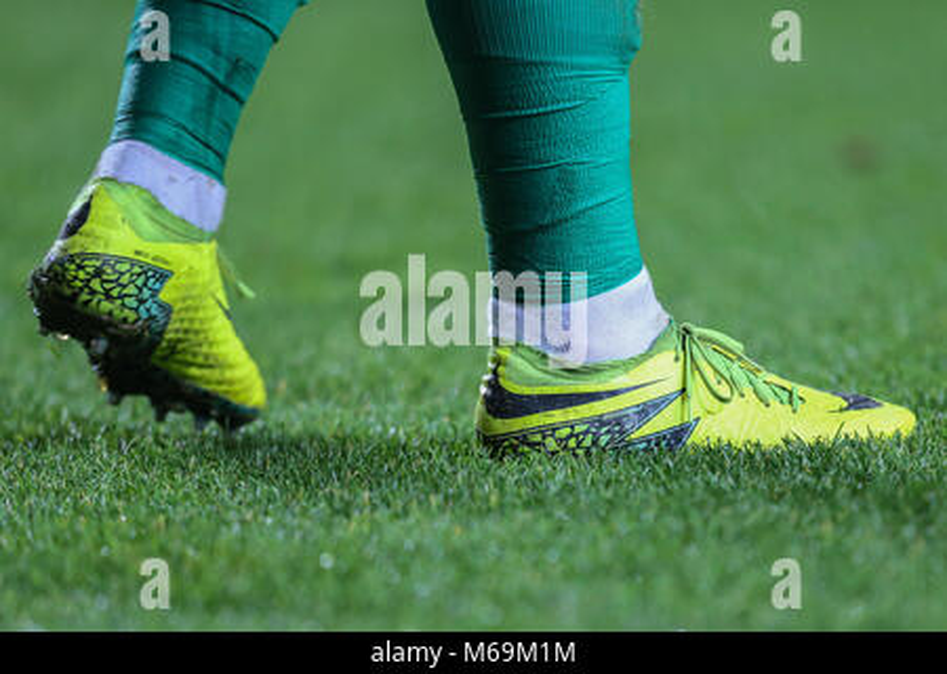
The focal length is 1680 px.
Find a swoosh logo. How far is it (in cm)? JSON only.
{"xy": [543, 401], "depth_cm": 111.4}
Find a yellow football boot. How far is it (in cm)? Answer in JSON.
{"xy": [666, 403], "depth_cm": 112.9}
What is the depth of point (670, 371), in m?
1.13
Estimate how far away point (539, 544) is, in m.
0.95
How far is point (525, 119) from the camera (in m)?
1.08
